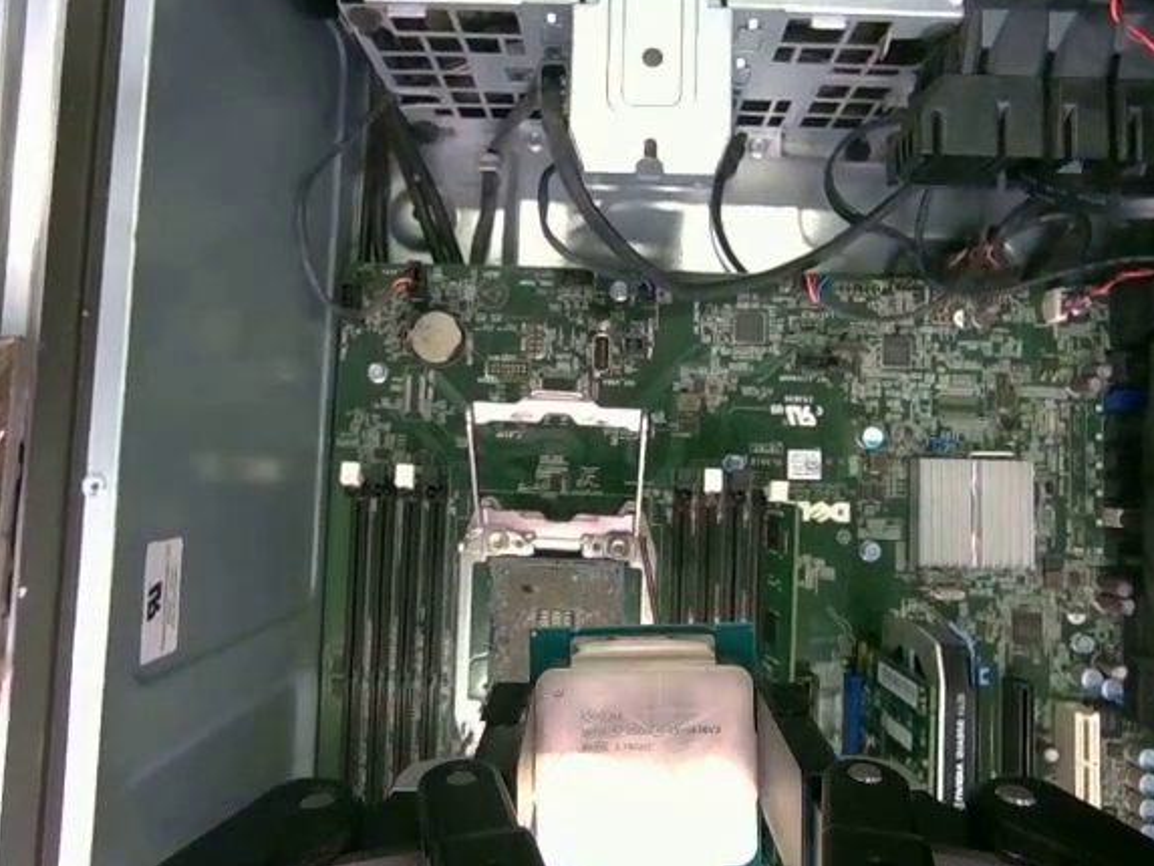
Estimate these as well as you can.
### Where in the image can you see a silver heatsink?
969,514

